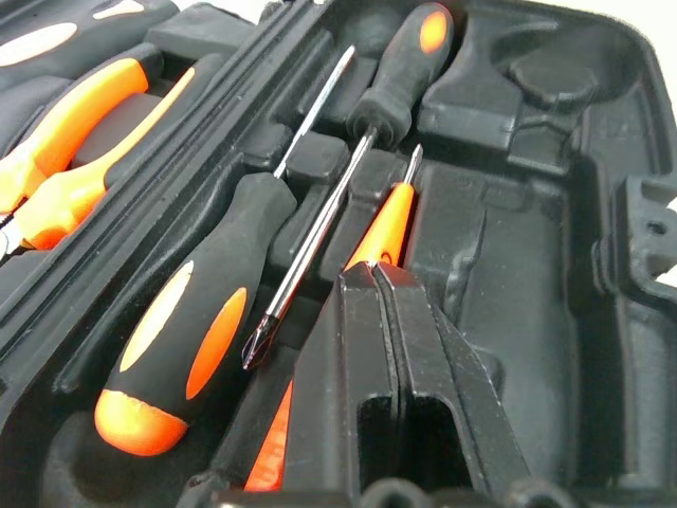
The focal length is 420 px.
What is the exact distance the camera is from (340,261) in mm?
115

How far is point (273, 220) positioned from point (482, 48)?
11.7cm

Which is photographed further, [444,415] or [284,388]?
[284,388]

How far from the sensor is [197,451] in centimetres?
9.6

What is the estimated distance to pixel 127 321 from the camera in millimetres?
103

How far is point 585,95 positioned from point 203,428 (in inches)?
6.82

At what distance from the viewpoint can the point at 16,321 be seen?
0.092 meters

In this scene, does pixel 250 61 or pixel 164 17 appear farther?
pixel 164 17

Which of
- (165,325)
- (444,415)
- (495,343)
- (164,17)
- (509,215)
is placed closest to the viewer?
(444,415)

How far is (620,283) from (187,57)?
0.177 m

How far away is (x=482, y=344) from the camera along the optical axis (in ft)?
0.371

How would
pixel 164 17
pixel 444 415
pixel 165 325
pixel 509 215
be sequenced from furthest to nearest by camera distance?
pixel 164 17 → pixel 509 215 → pixel 165 325 → pixel 444 415

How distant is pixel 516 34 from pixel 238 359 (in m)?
0.176

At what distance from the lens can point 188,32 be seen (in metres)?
0.176

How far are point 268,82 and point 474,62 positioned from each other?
8.0cm

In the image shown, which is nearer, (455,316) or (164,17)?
(455,316)

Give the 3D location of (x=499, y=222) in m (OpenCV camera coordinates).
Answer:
(0.053, -0.011, 0.138)

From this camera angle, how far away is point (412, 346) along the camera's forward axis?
6.3 centimetres

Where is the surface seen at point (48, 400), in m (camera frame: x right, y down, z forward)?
(-0.063, 0.032, 0.089)

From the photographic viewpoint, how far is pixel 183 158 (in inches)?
4.94

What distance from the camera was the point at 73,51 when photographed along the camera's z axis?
0.535 feet

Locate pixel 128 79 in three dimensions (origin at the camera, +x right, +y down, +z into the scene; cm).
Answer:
(-8.2, -6.9, 16.2)

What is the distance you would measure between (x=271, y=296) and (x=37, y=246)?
7.0 cm
